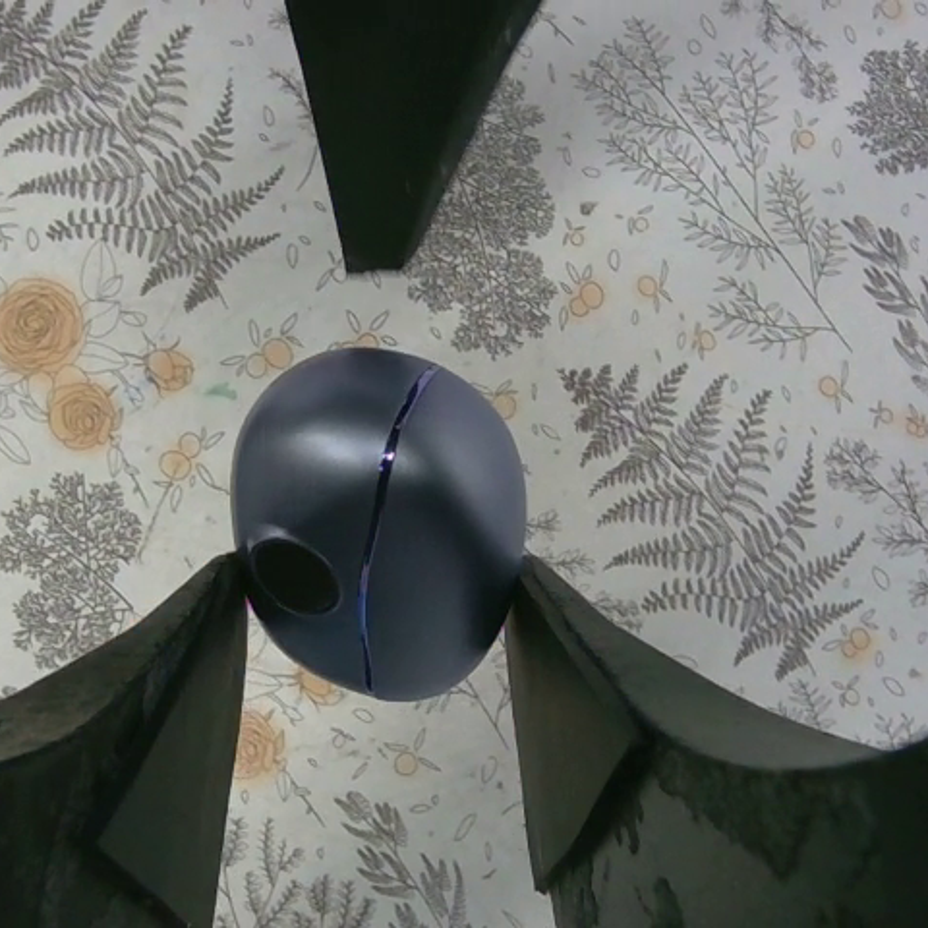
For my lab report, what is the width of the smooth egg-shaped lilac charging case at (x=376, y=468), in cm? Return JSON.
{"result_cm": 4.4}
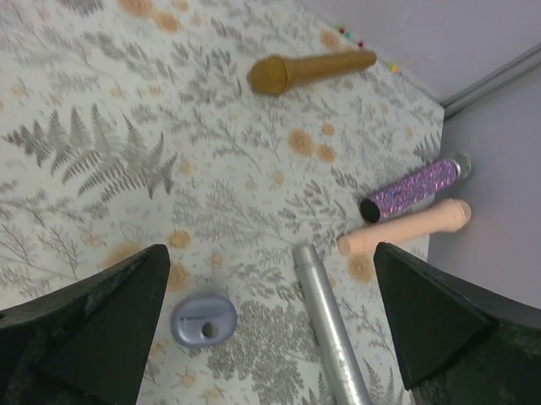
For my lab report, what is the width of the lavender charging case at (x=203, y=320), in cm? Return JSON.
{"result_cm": 6.2}
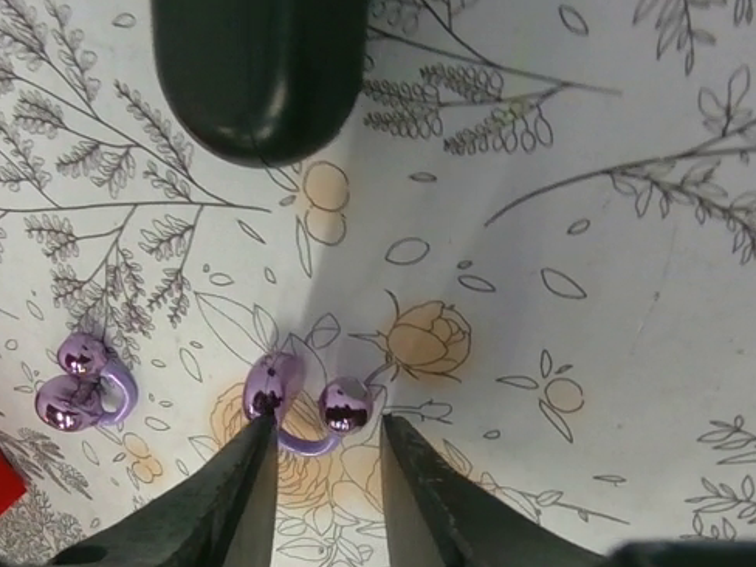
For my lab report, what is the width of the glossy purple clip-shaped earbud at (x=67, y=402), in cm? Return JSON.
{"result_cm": 2.3}
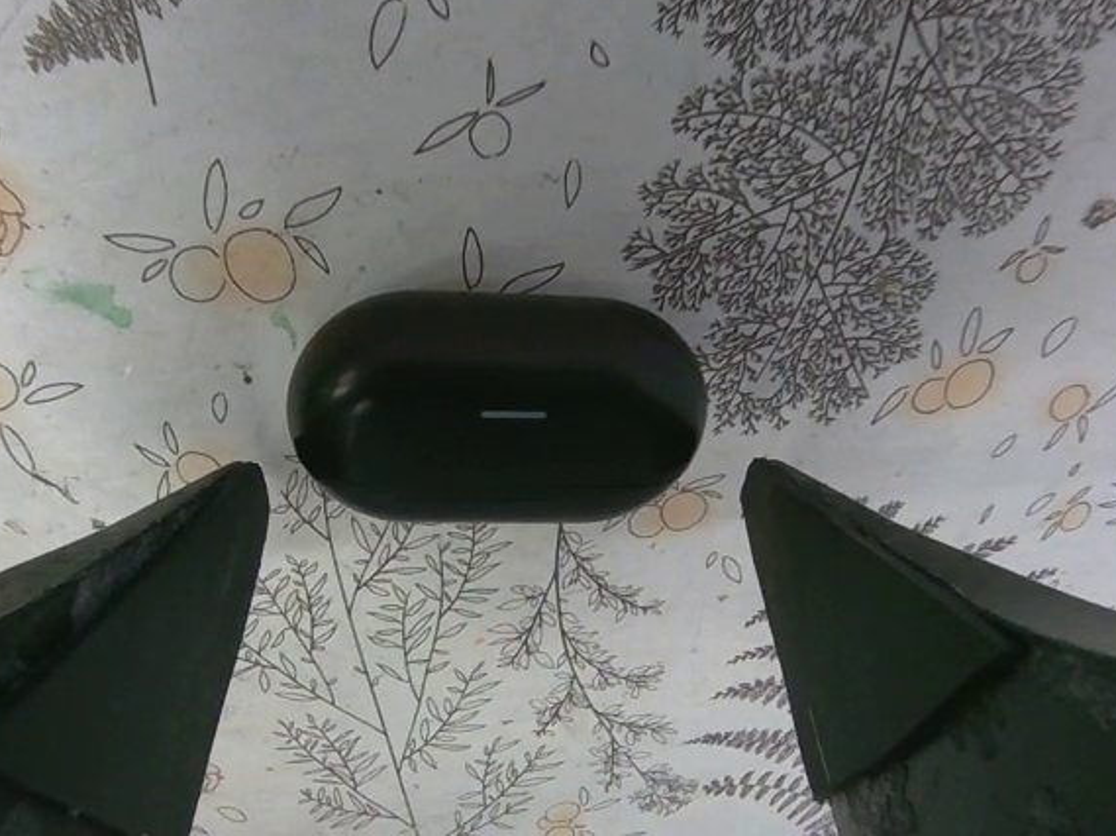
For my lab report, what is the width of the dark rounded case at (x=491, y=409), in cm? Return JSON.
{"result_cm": 3.6}
